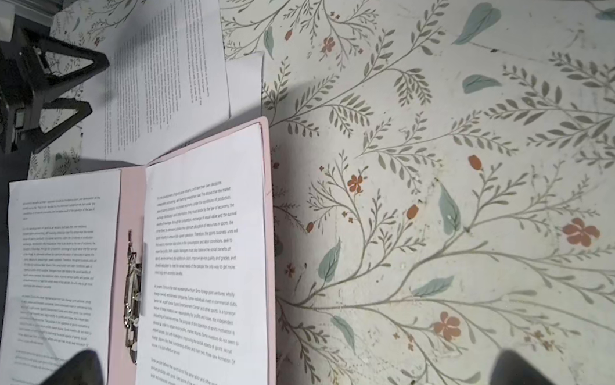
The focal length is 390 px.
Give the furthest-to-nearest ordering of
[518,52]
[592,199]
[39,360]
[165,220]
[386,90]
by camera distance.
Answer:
[39,360] > [165,220] > [386,90] > [518,52] > [592,199]

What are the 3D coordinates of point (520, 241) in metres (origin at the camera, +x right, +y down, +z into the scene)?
(0.122, 0.025, 0.232)

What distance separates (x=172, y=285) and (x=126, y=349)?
0.370 feet

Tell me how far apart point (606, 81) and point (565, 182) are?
0.183ft

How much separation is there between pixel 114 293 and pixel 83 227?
9.2 cm

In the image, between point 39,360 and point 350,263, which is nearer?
point 350,263

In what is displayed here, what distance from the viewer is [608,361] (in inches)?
8.15

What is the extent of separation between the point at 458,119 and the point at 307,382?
0.21 meters

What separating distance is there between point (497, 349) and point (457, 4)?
0.21 meters

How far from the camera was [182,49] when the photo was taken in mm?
438

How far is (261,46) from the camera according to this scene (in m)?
0.37

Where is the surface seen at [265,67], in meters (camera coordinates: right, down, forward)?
(-0.040, -0.112, 0.360)

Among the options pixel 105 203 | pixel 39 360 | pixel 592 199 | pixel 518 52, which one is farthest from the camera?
pixel 39 360

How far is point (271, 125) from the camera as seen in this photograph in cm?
35.0

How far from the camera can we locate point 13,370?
57.4 centimetres

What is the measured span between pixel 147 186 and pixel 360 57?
0.28 m

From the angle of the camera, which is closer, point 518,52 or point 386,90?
point 518,52

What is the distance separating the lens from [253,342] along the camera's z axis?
29.8cm

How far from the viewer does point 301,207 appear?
0.32m

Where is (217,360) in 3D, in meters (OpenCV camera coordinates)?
(-0.074, 0.125, 0.330)

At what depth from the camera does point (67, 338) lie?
1.610 ft

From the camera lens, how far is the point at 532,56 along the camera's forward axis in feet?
0.76

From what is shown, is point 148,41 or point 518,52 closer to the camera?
point 518,52
